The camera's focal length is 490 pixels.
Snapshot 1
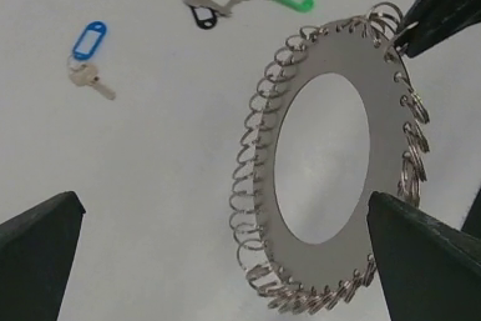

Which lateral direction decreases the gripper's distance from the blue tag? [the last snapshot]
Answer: Left.
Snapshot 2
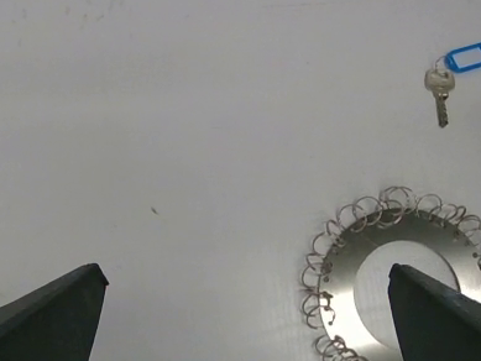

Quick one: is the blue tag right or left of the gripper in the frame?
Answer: Right.
